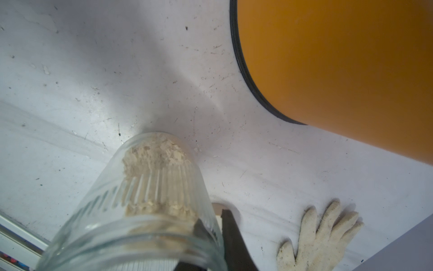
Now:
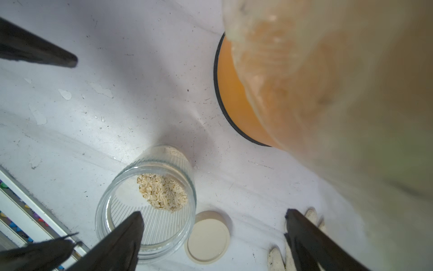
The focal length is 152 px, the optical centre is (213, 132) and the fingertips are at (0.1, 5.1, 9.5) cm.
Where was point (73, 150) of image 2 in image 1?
[5, 119]
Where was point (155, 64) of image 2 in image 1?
out of view
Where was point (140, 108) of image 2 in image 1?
[109, 56]
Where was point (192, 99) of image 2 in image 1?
[193, 44]
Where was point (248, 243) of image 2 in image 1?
[257, 236]
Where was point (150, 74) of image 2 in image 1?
out of view
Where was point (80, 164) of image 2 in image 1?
[22, 140]
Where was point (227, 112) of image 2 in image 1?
[247, 68]
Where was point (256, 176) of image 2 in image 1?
[276, 162]
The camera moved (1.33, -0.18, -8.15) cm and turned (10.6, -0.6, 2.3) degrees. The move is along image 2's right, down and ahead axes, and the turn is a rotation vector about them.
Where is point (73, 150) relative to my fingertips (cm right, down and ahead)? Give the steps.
Same point in image 1: (5, 119)
Lens distortion: small
Corrected for the turn = (5, 119) rotated by (-10.6, 0.6, -2.3) degrees = (8, 155)
Disparity in x = 8 - 73 = -65 px
Pixels from centre = 8 - 213 = -205 px
Depth = (focal length * move right - pixels from centre * move ahead) / disparity = (152 * 1.33 - (-205) * (-8.15)) / (-65) = (202.16 - 1670.75) / (-65) = -1468.59 / (-65) = 22.6 cm
Right of the camera: about -20.9 cm
Down from the camera: about 2.5 cm
From the fingertips = (right, down, depth) - fingertips = (-20.9, 2.5, 22.6) - (0.1, 5.1, 9.5) = (-21.0, -2.6, 13.1) cm
Would closing now pinch that exact spot? no
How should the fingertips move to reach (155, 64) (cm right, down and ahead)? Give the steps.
Same point in image 1: out of view, so can't triangulate
Estimated depth: about 23.4 cm
Right of the camera: about -8.9 cm
Down from the camera: about -9.8 cm
From the fingertips = (right, down, depth) - fingertips = (-8.9, -9.8, 23.4) - (0.1, 5.1, 9.5) = (-9.0, -14.9, 13.9) cm
Would closing now pinch that exact spot? no
